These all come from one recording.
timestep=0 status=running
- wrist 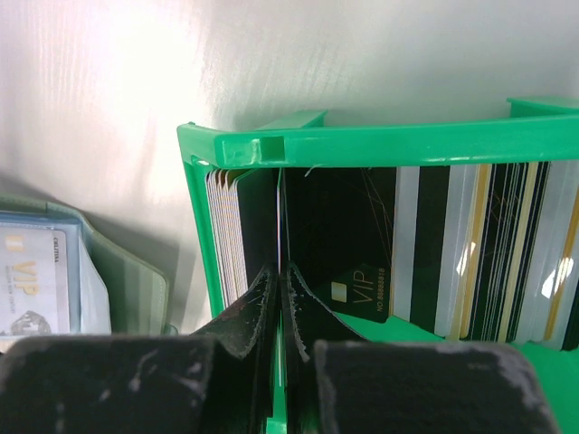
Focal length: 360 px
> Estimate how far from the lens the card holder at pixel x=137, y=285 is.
It's roughly 20.2 cm from the lens.
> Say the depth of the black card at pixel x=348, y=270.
About 17.2 cm.
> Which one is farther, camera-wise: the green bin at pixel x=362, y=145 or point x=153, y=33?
Point x=153, y=33 is more distant.
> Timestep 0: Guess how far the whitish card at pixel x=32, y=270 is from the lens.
Depth: 22.3 cm.
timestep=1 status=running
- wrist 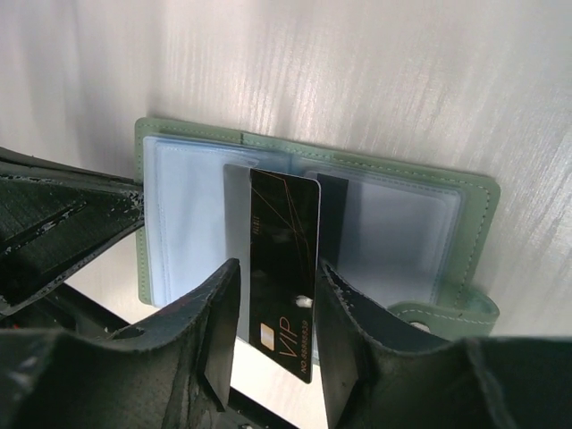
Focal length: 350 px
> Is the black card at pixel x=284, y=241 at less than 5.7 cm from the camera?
No.
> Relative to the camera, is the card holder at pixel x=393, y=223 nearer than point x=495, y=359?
No.
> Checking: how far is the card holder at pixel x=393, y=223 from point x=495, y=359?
It comes to 10.6 cm.
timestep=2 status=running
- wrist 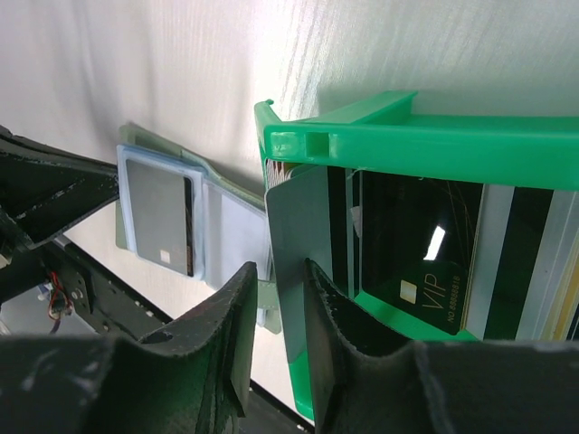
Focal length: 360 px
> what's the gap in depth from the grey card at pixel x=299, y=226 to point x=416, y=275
Approximately 3.2 cm.
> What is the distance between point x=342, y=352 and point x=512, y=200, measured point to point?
Looks like 9.8 cm.
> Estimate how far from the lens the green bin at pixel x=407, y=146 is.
About 7.8 cm from the camera.
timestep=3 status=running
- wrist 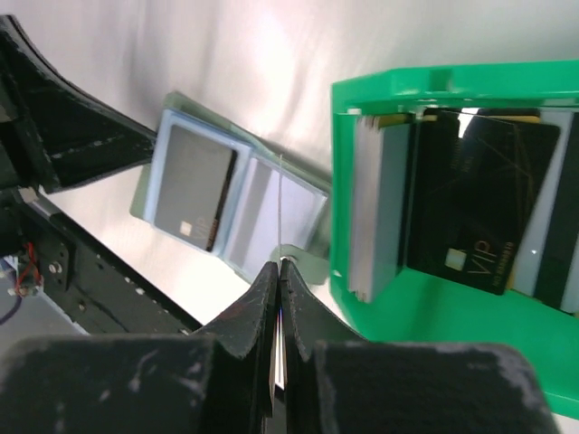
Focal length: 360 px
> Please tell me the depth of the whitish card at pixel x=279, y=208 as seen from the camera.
That's 24.5 cm.
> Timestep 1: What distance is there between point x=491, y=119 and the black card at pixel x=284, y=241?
Straight line: 8.3 cm.
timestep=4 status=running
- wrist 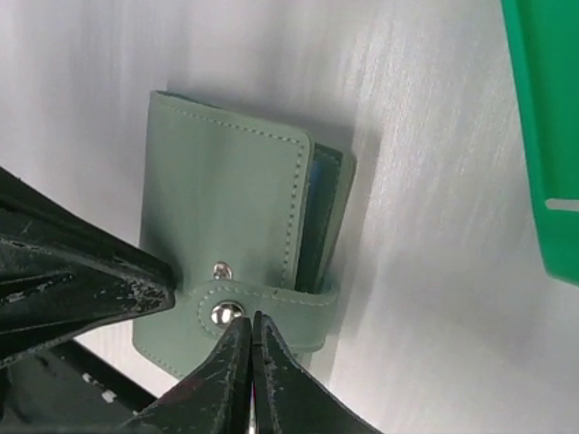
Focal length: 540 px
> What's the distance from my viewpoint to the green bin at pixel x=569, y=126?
It's 9.9 cm away.
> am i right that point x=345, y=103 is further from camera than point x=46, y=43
No.
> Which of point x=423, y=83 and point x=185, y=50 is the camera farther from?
I'd go with point x=185, y=50.
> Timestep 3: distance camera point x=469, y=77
10.6 cm or so.
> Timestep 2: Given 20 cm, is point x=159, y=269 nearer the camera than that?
No.
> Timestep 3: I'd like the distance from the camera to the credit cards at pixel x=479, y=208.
I'd say 17.4 cm.
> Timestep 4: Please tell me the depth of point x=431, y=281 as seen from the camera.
Roughly 15.7 cm from the viewpoint.
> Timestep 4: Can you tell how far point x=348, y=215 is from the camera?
Approximately 16.9 cm.
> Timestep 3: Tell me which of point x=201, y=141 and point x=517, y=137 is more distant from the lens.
Farther: point x=201, y=141
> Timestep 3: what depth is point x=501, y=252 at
Close to 17.3 cm.
